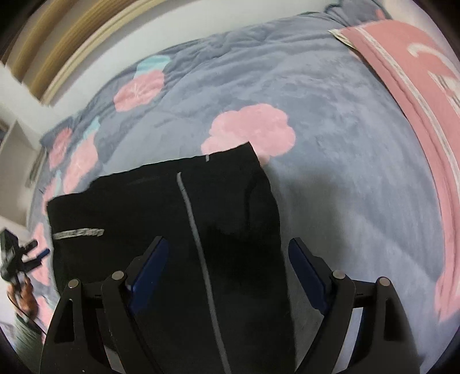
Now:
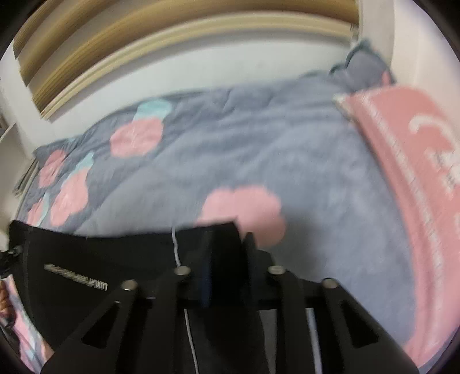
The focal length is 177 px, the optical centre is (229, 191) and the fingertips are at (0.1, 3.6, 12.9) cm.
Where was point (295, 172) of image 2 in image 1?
[299, 90]
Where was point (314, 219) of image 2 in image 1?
[323, 127]
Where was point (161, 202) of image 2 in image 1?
[168, 135]
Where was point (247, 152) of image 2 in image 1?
[249, 79]
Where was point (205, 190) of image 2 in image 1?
[210, 115]
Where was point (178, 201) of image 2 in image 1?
[184, 130]
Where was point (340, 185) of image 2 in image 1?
[346, 100]
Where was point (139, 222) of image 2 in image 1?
[149, 156]
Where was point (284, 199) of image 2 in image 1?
[290, 111]
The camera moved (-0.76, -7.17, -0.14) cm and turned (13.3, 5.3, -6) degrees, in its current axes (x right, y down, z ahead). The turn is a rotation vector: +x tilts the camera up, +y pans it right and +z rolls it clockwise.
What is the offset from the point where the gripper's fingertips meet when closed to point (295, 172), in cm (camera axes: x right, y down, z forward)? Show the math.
In image 1: (299, 90)
Lens distortion: too large to triangulate
Depth: about 31.7 cm
Right of the camera: about 12.4 cm
Down from the camera: about -3.6 cm
From the fingertips = (right, down, depth) - fingertips = (12.4, -3.6, 31.7) - (0.1, 3.6, 12.9) = (12.3, -7.2, 18.8) cm
Between the fingers? no
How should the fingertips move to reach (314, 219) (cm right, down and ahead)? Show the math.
In image 1: (323, 127)
Lens distortion: too large to triangulate
Depth: about 26.4 cm
Right of the camera: about 13.9 cm
Down from the camera: about 4.6 cm
From the fingertips = (right, down, depth) - fingertips = (13.9, 4.6, 26.4) - (0.1, 3.6, 12.9) = (13.8, 1.0, 13.5) cm
Between the fingers? no
